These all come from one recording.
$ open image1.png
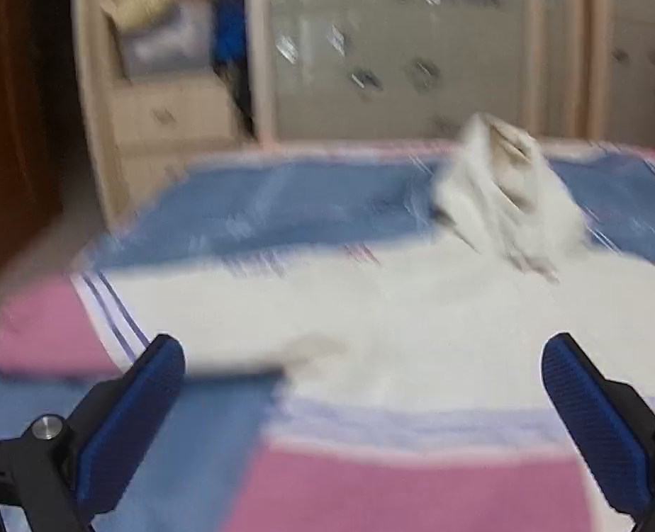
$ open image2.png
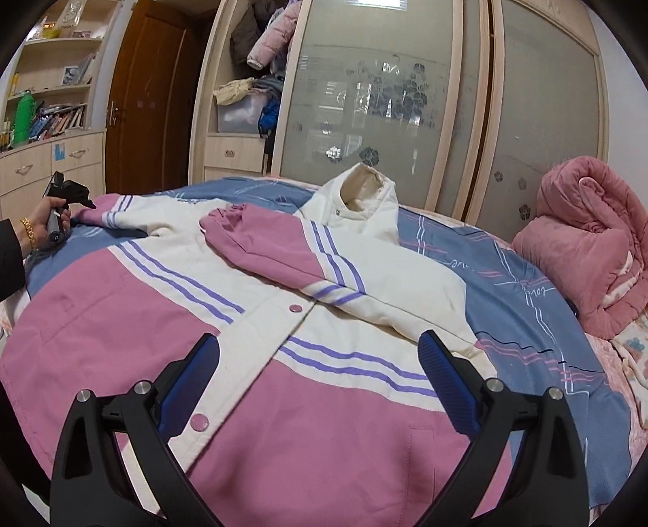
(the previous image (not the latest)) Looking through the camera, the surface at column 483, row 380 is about 365 millimeters away.
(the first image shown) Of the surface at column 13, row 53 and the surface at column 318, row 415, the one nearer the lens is the surface at column 318, row 415.
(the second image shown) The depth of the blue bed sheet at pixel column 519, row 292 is 468 millimeters.
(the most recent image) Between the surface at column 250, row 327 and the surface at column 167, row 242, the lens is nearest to the surface at column 250, row 327.
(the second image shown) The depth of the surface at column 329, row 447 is 143 millimeters.
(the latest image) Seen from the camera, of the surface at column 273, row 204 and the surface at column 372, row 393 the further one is the surface at column 273, row 204.
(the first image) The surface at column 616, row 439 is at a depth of 67 millimeters.
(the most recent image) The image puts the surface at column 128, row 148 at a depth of 1405 millimeters.
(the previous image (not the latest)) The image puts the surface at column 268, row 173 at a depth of 939 millimeters.
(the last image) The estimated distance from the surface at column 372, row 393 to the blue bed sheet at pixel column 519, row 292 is 526 millimeters.
